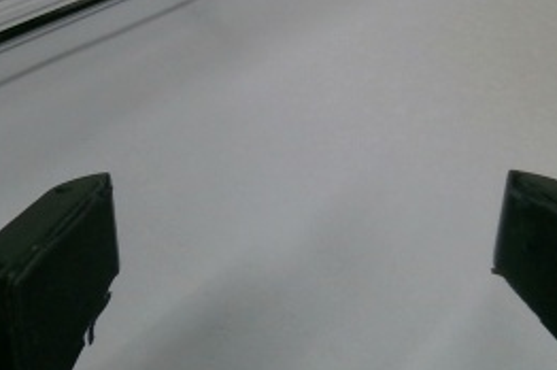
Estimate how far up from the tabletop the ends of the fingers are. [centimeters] approx. 4.1 cm
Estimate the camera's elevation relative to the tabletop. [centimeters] approx. 13.6 cm
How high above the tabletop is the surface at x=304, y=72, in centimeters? approx. 0.0 cm
